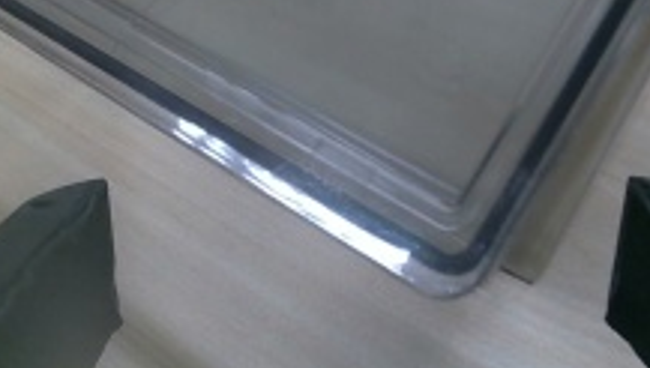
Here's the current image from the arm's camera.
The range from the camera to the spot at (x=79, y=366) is 8.4 centimetres.
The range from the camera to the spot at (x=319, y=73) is 19.2 centimetres.
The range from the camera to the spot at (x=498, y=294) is 15.6 centimetres.
